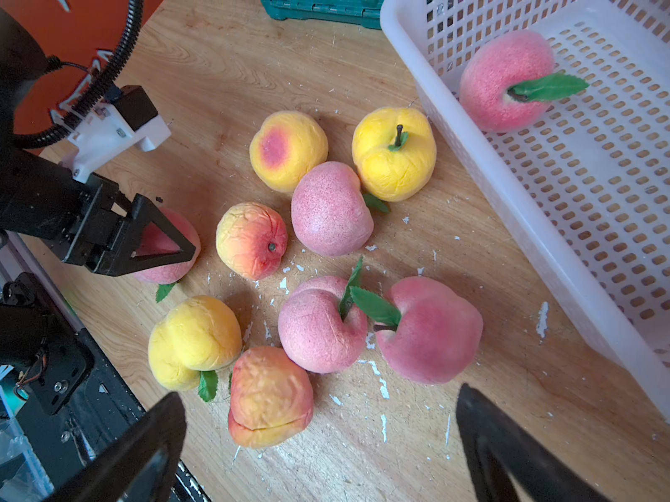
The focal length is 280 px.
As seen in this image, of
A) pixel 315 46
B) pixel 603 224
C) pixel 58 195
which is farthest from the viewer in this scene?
pixel 315 46

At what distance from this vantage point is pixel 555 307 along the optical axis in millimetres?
245

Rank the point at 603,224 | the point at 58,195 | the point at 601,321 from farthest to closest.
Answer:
the point at 603,224, the point at 58,195, the point at 601,321

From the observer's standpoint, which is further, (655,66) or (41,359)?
(41,359)

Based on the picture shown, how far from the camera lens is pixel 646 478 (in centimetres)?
20.7

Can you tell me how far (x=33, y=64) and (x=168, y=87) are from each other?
1.037 ft

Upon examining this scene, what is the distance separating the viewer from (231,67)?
1.359 feet

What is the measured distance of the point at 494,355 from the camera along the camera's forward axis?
0.24 m

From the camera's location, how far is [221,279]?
321 mm

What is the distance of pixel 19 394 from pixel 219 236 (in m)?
0.34

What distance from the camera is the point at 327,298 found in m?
0.22

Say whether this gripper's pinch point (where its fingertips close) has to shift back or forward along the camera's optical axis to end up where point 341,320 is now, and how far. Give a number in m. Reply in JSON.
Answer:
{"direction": "forward", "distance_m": 0.122}

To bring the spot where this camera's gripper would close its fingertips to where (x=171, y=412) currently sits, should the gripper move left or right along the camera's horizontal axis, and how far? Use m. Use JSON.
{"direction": "left", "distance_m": 0.047}

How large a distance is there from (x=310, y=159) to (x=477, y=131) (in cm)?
14.4

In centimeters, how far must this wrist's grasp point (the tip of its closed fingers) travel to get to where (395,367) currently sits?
12.9

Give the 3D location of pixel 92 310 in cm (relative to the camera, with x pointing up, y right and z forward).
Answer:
(-7.1, -31.2, 34.8)

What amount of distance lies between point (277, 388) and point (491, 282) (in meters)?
0.20

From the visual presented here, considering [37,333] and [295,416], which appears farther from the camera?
[37,333]

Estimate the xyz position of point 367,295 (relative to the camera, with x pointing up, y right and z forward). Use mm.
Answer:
(-31, 24, 211)

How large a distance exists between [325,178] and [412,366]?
0.496 ft

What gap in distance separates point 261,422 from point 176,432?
0.451 feet

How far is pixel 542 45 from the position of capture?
8.98 inches

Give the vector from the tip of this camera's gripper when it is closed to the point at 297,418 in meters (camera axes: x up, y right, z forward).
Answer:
(-0.074, -0.026, 0.127)

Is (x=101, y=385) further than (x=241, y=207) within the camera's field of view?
Yes

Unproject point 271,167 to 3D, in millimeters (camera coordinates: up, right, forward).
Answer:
(75, -62, 269)

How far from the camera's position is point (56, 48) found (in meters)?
0.46

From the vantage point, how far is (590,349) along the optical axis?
233 mm
